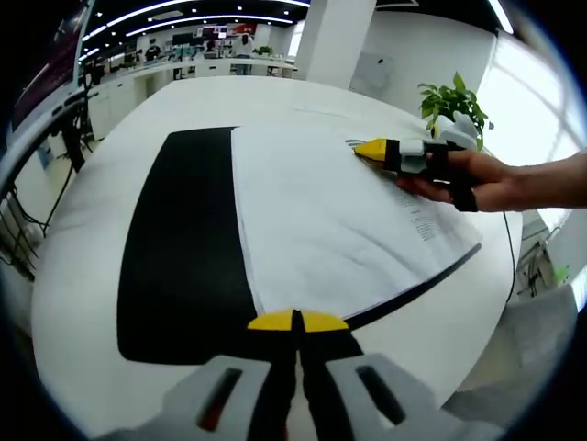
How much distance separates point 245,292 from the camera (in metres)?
0.126

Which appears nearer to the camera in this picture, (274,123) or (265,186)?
(265,186)

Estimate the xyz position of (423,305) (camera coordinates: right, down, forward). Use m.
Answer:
(0.122, 0.081, 0.142)

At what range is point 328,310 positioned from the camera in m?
0.124

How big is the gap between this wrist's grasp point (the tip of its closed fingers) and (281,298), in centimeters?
1.7

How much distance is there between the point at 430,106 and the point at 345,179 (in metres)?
0.805

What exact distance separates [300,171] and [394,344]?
0.205m

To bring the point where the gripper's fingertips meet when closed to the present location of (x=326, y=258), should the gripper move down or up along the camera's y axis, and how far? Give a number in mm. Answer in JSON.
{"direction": "up", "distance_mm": 28}

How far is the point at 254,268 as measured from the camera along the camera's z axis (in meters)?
0.136

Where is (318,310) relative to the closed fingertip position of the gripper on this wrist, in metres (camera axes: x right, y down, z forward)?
(0.012, 0.004, 0.008)

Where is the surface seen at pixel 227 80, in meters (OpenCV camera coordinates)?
(-0.280, -0.577, 0.607)

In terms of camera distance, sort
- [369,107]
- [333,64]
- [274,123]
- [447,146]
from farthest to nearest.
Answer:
1. [333,64]
2. [369,107]
3. [274,123]
4. [447,146]

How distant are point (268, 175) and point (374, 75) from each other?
11.396ft

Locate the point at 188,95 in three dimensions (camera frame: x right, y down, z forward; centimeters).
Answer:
(-32.1, -37.4, 42.1)

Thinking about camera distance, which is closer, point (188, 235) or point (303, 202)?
point (188, 235)

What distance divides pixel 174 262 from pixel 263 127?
10.28 inches

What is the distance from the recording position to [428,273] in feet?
0.513

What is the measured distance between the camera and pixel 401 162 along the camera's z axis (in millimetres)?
217

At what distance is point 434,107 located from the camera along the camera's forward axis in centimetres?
57.1

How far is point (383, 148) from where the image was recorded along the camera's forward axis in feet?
0.734

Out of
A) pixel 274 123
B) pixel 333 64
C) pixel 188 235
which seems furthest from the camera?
pixel 333 64

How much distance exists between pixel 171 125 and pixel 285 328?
37.1 centimetres

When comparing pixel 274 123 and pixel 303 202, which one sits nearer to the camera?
pixel 303 202

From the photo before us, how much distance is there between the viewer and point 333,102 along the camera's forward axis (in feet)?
1.864

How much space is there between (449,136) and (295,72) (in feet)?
10.135

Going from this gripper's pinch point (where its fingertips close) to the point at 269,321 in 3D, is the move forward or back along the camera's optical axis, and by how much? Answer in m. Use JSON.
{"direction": "back", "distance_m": 0.024}

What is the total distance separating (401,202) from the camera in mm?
223
